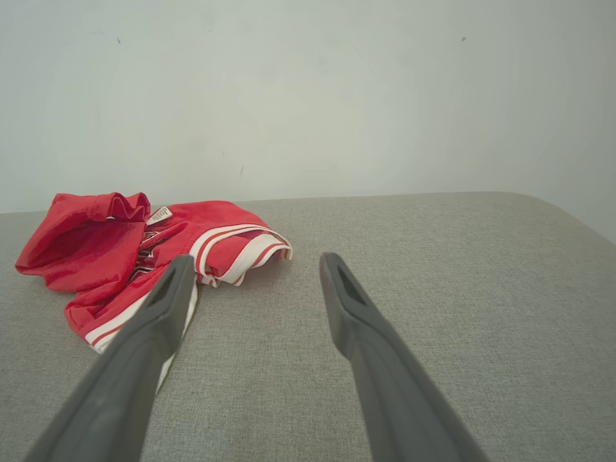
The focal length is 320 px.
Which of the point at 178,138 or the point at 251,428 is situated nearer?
the point at 251,428

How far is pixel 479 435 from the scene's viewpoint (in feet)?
0.63

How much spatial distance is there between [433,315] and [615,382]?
0.12 metres

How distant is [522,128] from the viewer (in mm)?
613

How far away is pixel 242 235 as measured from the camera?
289mm

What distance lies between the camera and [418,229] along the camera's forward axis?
1.305 feet

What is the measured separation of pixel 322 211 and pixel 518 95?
1.368 feet

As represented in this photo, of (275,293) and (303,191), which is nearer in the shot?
(275,293)

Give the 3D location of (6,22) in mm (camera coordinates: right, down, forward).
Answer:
(-542, -383, 507)

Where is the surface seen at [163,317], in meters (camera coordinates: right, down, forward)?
(-0.038, 0.023, 0.078)

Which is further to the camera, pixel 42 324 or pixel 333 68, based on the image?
pixel 333 68

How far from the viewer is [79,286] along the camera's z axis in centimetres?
26.9

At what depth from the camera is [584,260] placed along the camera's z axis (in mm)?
355

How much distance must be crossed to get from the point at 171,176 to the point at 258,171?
0.19m

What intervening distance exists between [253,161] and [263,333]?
17.72 inches

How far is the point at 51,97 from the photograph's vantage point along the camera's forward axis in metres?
0.57

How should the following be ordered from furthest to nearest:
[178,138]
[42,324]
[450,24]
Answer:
1. [178,138]
2. [450,24]
3. [42,324]

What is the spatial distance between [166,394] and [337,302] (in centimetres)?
18.6

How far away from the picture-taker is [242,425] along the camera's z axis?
0.630 feet

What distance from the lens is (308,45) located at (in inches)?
21.56

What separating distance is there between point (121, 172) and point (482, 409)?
0.71m

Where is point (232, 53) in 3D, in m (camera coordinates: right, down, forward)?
(-0.130, -0.306, 0.548)

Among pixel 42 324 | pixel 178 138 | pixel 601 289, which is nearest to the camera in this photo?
pixel 42 324
